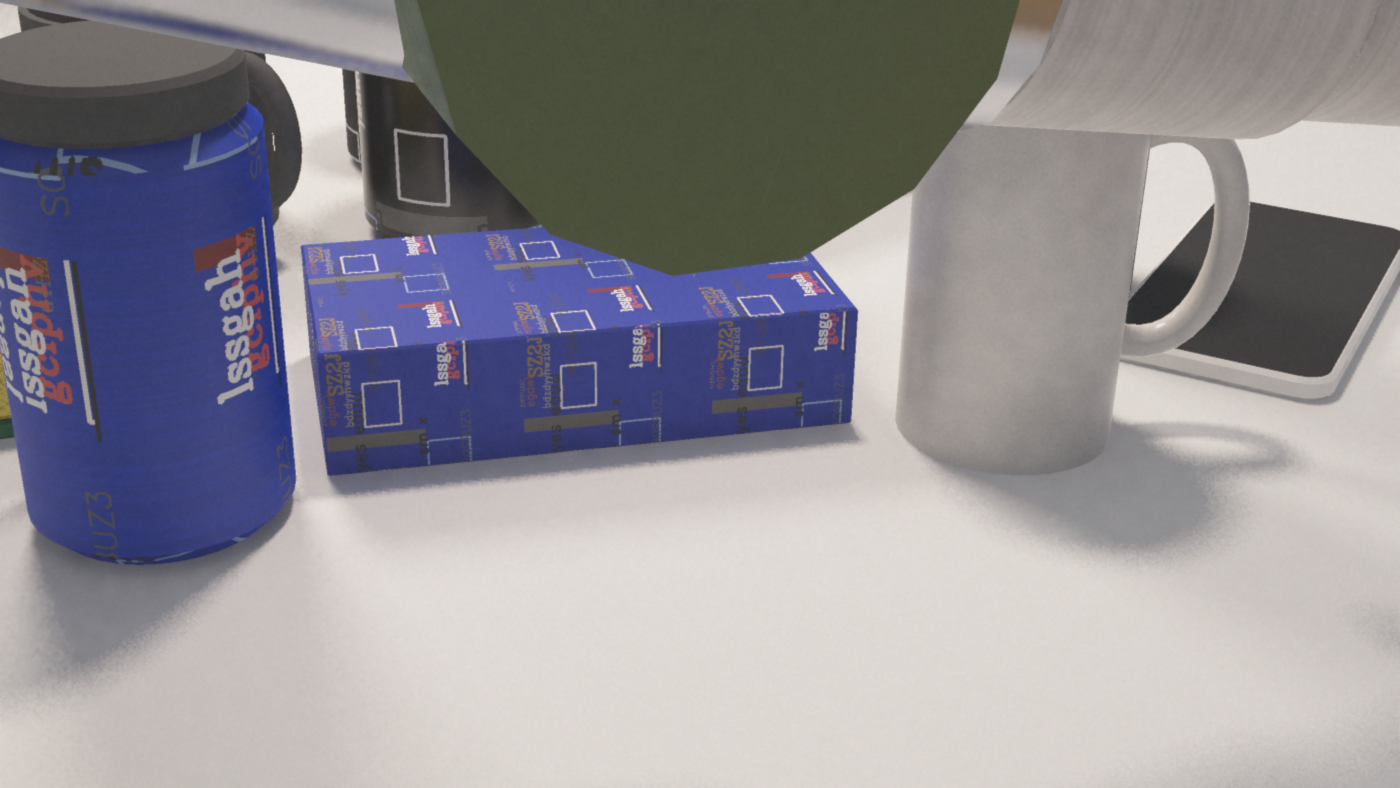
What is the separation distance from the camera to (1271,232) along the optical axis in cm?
68.6

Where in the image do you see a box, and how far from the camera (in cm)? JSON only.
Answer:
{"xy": [559, 349], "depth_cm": 51.7}

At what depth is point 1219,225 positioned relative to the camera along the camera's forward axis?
532 mm

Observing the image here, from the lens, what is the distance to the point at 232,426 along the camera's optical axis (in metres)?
0.46

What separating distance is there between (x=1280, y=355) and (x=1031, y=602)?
0.567 feet

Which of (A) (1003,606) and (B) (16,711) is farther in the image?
(A) (1003,606)

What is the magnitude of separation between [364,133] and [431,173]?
3.5 cm

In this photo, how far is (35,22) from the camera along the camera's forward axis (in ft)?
2.07

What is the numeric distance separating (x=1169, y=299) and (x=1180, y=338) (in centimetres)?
8.4

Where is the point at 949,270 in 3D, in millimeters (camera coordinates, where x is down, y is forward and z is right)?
(-35, 508, 71)

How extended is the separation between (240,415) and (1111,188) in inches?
9.52

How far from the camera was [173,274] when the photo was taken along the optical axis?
0.43 metres

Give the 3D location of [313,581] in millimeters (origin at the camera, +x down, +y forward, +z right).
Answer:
(49, 466, -101)

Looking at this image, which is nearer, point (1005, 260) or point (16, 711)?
point (16, 711)

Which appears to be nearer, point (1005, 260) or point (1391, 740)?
point (1391, 740)

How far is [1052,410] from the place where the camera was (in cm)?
51.7

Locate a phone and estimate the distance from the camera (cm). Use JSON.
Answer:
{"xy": [1276, 300], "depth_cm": 62.6}

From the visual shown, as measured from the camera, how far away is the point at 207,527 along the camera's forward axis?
46.7 centimetres

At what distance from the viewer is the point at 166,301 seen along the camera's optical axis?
43.7 cm
